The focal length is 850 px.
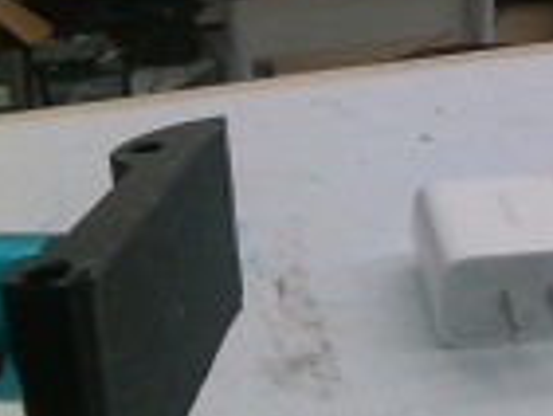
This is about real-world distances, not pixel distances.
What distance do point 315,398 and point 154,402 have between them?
0.433 feet

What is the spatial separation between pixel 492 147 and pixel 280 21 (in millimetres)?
1562

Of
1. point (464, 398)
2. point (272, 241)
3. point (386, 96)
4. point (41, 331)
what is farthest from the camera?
point (386, 96)

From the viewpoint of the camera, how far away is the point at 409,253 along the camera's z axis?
0.898 feet

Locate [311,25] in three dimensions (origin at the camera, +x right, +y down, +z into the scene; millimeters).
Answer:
(81, -403, 1886)

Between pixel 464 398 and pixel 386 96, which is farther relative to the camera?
pixel 386 96

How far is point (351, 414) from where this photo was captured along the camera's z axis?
0.207 metres

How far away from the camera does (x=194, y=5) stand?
270.2cm

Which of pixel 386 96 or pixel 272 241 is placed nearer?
pixel 272 241

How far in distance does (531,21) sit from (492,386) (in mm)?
2673

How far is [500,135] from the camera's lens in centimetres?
35.5

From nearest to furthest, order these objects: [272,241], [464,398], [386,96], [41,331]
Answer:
[41,331] → [464,398] → [272,241] → [386,96]

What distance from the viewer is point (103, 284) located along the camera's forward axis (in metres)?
0.076

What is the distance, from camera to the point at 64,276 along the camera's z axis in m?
0.076

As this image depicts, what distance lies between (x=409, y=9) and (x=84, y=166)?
1690 mm

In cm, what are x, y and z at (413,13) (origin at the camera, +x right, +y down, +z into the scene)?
(32.0, -45.4, 195.5)

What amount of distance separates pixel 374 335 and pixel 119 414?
0.162 m

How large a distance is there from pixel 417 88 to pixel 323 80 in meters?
0.051

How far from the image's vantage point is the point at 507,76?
428 millimetres

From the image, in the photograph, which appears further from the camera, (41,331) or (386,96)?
(386,96)

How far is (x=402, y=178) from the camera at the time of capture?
1.068 ft

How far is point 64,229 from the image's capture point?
311mm

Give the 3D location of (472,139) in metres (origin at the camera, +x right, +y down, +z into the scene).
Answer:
(0.083, -0.029, 0.355)
